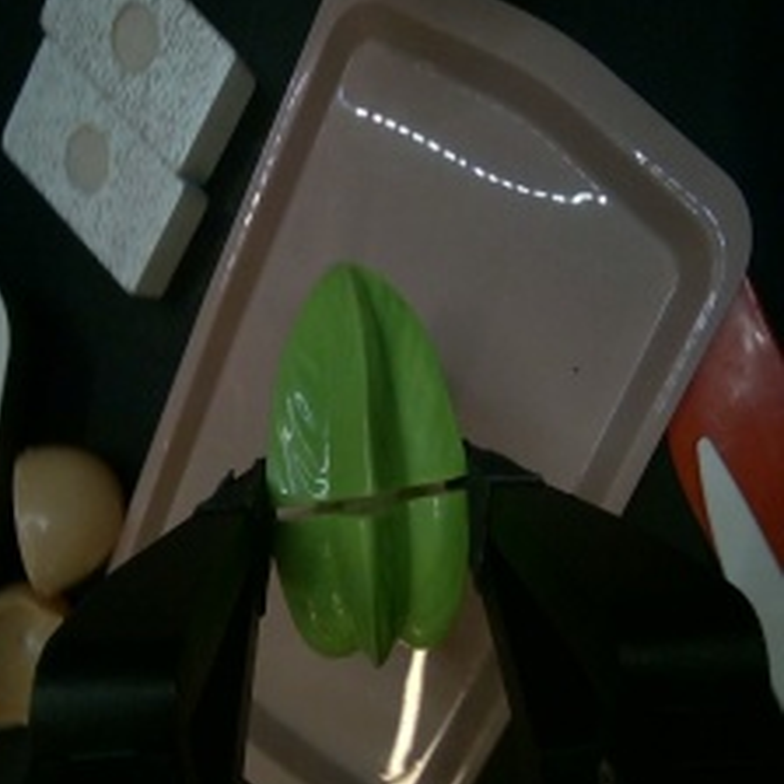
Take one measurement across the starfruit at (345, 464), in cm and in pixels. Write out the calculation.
Real size ≈ 4.3 cm
Opposite edges: (267, 469), (462, 457)
Size in pixels = √((462 - 267)² + (469 - 457)²) = 195 px
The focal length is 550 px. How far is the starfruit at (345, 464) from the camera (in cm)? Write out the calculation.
Distance = focal length · real size / size in pixels = 550 · 4.3 / 195 = 12.1 cm
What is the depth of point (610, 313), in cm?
18.2
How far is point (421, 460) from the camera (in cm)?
11.9
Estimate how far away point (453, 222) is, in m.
0.191
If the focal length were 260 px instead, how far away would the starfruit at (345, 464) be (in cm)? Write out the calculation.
Distance = focal length · real size / size in pixels = 260 · 4.3 / 195 = 5.7 cm
